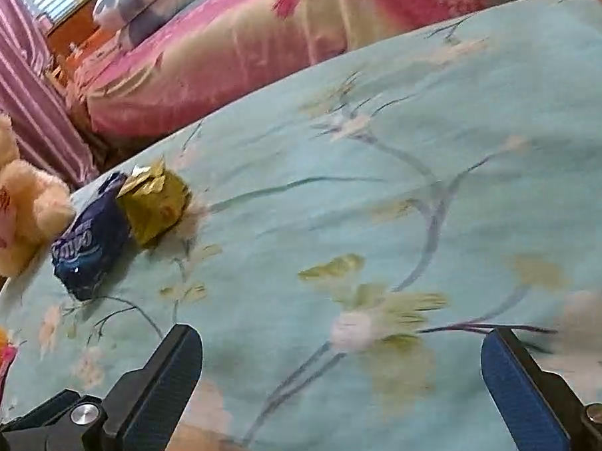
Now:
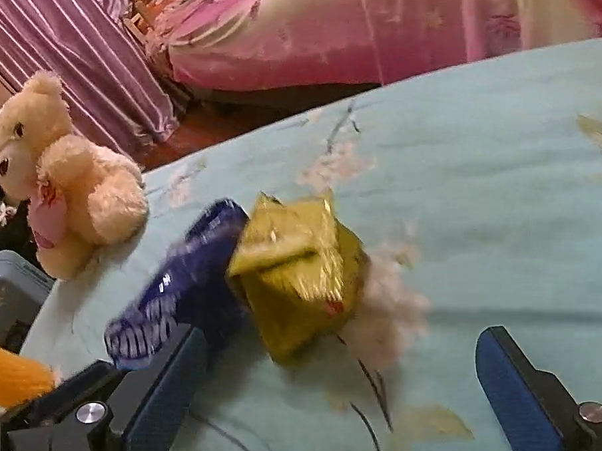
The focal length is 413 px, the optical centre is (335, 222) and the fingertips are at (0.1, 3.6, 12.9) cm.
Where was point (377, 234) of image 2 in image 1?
[197, 181]
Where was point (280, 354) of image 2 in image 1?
[144, 242]
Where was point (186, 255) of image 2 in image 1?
[96, 200]
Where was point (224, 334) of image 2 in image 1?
[118, 247]
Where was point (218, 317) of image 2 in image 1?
[114, 235]
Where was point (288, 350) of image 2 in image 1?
[148, 239]
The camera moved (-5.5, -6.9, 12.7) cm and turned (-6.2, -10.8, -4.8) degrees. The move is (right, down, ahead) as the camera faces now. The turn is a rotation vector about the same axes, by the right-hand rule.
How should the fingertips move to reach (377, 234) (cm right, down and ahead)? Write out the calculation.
In image 1: (197, 181)
Lens distortion: small
Corrected for the turn = (197, 181) rotated by (6.2, 10.8, 4.8) degrees = (283, 130)
Disparity in y = 130 - 234 = -104 px
Pixels from centre = 130 - 222 = -92 px
Depth = (focal length · move down - pixels from centre · move ahead) / disparity = (413 · (-6.9) - (-92) · 12.7) / (-104) = (-2849.7 - (-1168.4)) / (-104) = -1681.3 / (-104) = 16.2 cm
Right of the camera = (x - centre x) · depth / focal length = (377 - 335) · 16.2 / 413 = 1.6 cm
Down from the camera = (y - centre y) · depth / focal length = (234 - 222) · 16.2 / 413 = 0.5 cm
Offset = (right, down, depth) - fingertips = (1.6, 0.5, 16.2) - (0.1, 3.6, 12.9) = (1.5, -3.1, 3.3) cm
Would the fingertips close on that exact spot? no
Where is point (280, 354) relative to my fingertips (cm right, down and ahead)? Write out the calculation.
In image 1: (144, 242)
Lens distortion: significant, but it mostly cancels in the depth
Corrected for the turn = (144, 242) rotated by (6.2, 10.8, 4.8) degrees = (232, 185)
Disparity in y = 185 - 354 = -169 px
Pixels from centre = 185 - 222 = -37 px
Depth = (focal length · move down - pixels from centre · move ahead) / disparity = (413 · (-6.9) - (-37) · 12.7) / (-169) = (-2849.7 - (-469.9)) / (-169) = -2379.8 / (-169) = 14.1 cm
Right of the camera ≈ -2.0 cm
Down from the camera ≈ 4.7 cm
Offset = (right, down, depth) - fingertips = (-2.0, 4.7, 14.1) - (0.1, 3.6, 12.9) = (-2.1, 1.1, 1.2) cm
Would the fingertips close on that exact spot? maybe
